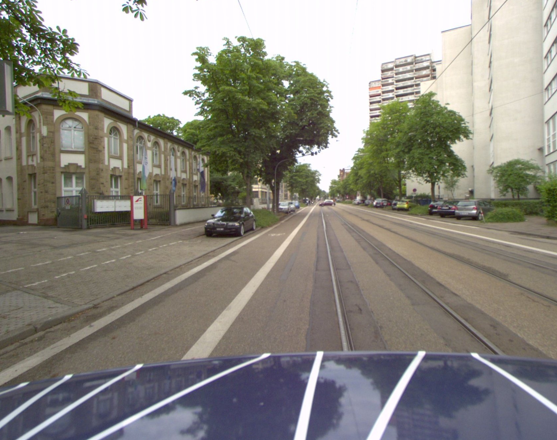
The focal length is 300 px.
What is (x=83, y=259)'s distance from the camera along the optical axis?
1006 centimetres

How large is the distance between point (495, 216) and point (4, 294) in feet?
68.5

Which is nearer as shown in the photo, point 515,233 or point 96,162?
point 515,233

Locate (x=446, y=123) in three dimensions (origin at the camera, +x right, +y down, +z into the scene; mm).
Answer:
(15752, -8974, 25535)

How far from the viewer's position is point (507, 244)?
9.44 metres

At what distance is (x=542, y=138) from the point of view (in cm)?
2416

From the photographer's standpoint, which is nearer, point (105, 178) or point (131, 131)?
point (105, 178)

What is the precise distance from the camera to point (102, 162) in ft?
71.7

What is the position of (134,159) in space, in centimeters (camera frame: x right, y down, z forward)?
(-1099, -486, 2527)

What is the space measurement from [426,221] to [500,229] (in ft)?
22.1

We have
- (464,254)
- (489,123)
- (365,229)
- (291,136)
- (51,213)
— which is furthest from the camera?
(489,123)

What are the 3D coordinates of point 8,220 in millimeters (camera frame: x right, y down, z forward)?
(-18733, -61, 24492)

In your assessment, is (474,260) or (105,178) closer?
(474,260)

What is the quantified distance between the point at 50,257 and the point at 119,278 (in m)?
4.18

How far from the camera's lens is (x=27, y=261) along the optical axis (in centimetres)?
990

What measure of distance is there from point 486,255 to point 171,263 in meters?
8.92

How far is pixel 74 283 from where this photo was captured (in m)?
7.43

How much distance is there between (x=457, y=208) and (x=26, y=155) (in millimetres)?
29140

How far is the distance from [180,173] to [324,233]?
22996mm

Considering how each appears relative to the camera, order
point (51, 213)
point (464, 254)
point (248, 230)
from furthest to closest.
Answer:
1. point (51, 213)
2. point (248, 230)
3. point (464, 254)

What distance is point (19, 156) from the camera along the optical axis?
22.6m

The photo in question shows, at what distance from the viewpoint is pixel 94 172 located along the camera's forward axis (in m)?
21.5

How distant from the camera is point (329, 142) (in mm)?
34019
